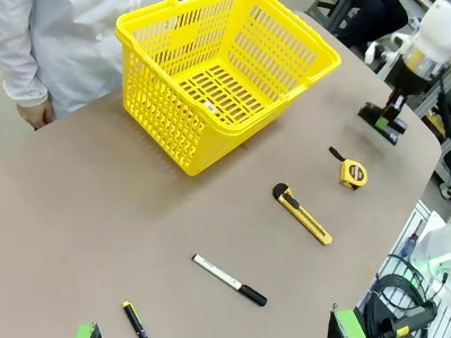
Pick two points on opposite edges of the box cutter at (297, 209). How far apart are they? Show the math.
True size ≈ 14.7 cm
Edge pixels: (274, 186), (330, 242)
Size in the image = √((330 − 274)² + (242 − 186)²) = 79 px
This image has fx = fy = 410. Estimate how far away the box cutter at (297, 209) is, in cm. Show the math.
Depth = focal length × true size / size in the image = 410 × 14.7 / 79 = 76.3 cm
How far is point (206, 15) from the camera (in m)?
0.711
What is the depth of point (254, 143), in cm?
78.7
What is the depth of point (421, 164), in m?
0.933
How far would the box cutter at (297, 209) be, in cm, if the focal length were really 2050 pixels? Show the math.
Depth = focal length × true size / size in the image = 2050 × 14.7 / 79 = 381.5 cm
